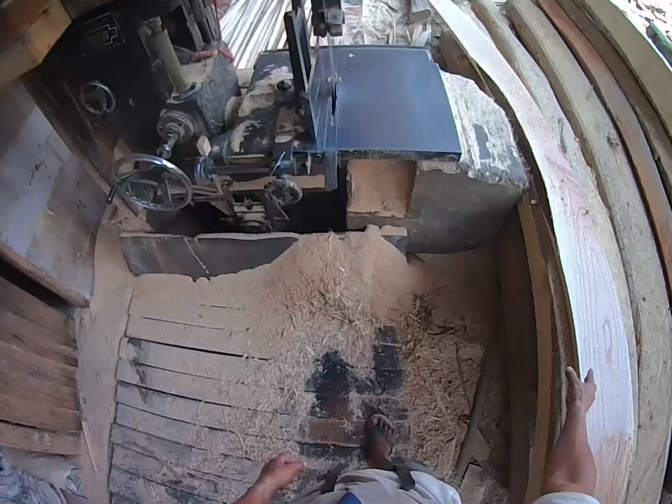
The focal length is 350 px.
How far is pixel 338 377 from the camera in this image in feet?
4.79

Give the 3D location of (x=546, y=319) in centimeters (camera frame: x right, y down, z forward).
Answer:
(64.1, 20.5, 89.4)

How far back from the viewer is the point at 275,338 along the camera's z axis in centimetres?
152.3

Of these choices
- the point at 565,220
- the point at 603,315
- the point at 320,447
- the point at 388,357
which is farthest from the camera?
the point at 388,357

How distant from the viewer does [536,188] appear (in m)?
1.07

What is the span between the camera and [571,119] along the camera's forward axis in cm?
121.2

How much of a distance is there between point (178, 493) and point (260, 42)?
3517mm

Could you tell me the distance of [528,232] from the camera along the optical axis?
1079 millimetres

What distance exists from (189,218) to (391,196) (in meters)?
1.07

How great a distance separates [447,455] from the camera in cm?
124.4

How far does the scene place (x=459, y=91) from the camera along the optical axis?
50.45 inches

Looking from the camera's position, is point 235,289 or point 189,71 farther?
point 235,289

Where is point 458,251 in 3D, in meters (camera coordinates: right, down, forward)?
(0.573, -0.001, 1.548)

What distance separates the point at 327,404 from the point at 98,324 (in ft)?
4.47

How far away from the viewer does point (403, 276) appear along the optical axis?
1.53 m

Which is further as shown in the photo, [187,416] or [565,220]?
[187,416]

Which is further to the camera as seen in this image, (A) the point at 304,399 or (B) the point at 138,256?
(B) the point at 138,256

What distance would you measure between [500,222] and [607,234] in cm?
46.4

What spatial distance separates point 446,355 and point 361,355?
0.39 m

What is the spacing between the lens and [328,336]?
1.54 metres

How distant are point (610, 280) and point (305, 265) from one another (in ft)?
3.99

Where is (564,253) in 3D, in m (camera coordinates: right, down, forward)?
(0.709, 0.005, 0.898)

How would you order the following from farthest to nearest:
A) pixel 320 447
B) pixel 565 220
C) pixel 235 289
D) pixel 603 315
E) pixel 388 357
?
pixel 235 289 > pixel 388 357 > pixel 320 447 > pixel 565 220 > pixel 603 315
